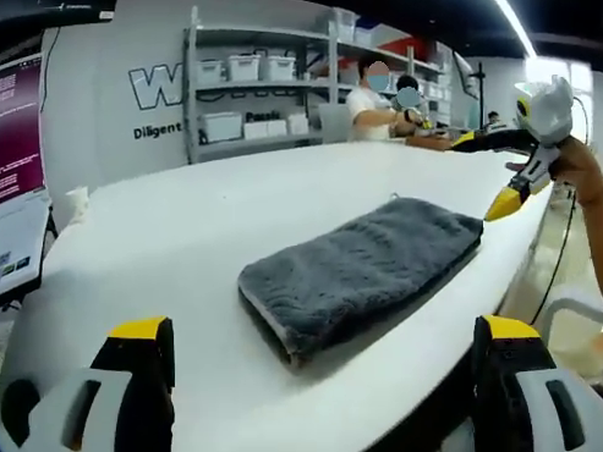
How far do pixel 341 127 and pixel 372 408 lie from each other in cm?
198.5

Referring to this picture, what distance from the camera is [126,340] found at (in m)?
0.07

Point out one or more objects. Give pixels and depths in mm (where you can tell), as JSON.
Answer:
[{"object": "towel", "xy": [357, 271], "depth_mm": 287}, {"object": "white table", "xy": [158, 244], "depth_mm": 421}, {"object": "table stand shelves", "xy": [257, 86]}]

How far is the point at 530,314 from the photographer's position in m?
1.06

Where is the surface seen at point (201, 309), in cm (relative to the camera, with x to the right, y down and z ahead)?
(-11.8, 9.8, 27.6)

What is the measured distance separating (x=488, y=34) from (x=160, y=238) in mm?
6140

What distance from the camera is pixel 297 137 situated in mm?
2639

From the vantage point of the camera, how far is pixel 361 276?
277 millimetres

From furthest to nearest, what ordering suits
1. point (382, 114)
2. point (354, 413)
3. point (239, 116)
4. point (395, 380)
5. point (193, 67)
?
point (239, 116) > point (193, 67) > point (382, 114) > point (395, 380) > point (354, 413)

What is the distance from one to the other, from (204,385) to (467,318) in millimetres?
271

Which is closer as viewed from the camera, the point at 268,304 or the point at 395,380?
the point at 395,380

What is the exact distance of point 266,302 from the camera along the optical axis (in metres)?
0.24

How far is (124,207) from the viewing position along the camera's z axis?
0.62 metres

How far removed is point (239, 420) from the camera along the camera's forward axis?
0.510 ft

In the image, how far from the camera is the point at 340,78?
115.16 inches

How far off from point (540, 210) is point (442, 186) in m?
0.30

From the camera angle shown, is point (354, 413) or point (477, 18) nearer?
point (354, 413)

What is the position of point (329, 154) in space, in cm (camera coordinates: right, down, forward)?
(12.6, -32.5, 114.4)
